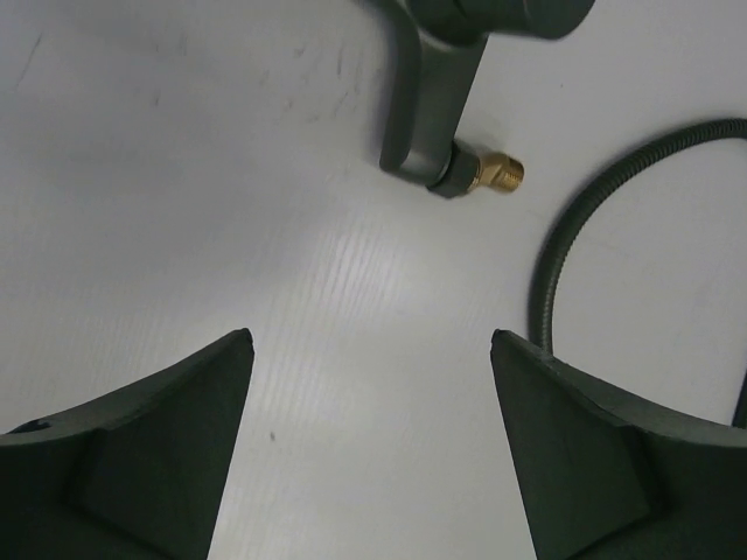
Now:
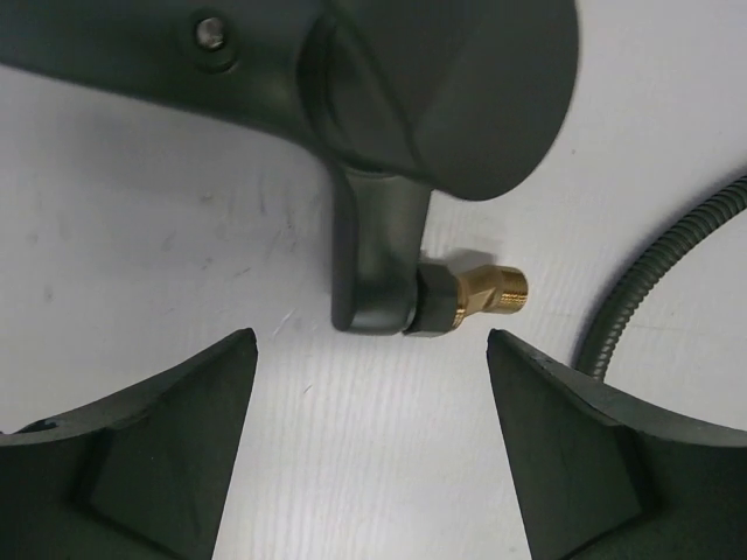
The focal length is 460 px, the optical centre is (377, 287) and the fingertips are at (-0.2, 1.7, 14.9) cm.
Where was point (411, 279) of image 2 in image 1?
[448, 144]
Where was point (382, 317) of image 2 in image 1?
[421, 166]
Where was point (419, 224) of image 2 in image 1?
[462, 101]
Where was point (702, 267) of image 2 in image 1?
[635, 199]
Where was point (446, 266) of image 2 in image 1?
[472, 146]
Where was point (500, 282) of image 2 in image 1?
[506, 163]
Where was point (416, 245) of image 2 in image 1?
[456, 117]
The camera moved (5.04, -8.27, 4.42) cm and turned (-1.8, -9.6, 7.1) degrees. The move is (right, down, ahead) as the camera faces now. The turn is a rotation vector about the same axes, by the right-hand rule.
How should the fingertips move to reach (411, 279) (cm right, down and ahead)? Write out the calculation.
Same point in image 1: (448, 144)
Lens distortion: small
With the camera's turn undone = (448, 144) rotated by (1.8, 9.6, -7.1) degrees = (510, 109)
Disparity in y = 109 - 279 = -170 px
Pixels from centre = 109 - 287 = -178 px
Depth = (focal length * move down - pixels from centre * move ahead) / disparity = (460 * (-8.27) - (-178) * 4.42) / (-170) = (-3804.2 - (-786.76)) / (-170) = -3017.44 / (-170) = 17.7 cm
Right of the camera = (x - centre x) * depth / focal length = (411 - 377) * 17.7 / 460 = 1.3 cm
Down from the camera = (y - centre y) * depth / focal length = (279 - 287) * 17.7 / 460 = -0.3 cm
From the fingertips = (right, down, depth) - fingertips = (1.3, -0.3, 17.7) - (-0.2, 1.7, 14.9) = (1.5, -2.0, 2.8) cm
Between the fingers? no
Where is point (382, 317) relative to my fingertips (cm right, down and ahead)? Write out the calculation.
Same point in image 1: (421, 166)
Lens distortion: small
With the camera's turn undone = (421, 166) rotated by (1.8, 9.6, -7.1) degrees = (484, 137)
Disparity in y = 137 - 317 = -180 px
Pixels from centre = 137 - 287 = -150 px
Depth = (focal length * move down - pixels from centre * move ahead) / disparity = (460 * (-8.27) - (-150) * 4.42) / (-180) = (-3804.2 - (-663)) / (-180) = -3141.2 / (-180) = 17.5 cm
Right of the camera = (x - centre x) * depth / focal length = (382 - 377) * 17.5 / 460 = 0.2 cm
Down from the camera = (y - centre y) * depth / focal length = (317 - 287) * 17.5 / 460 = 1.1 cm
From the fingertips = (right, down, depth) - fingertips = (0.2, 1.1, 17.5) - (-0.2, 1.7, 14.9) = (0.4, -0.6, 2.6) cm
Between the fingers? no
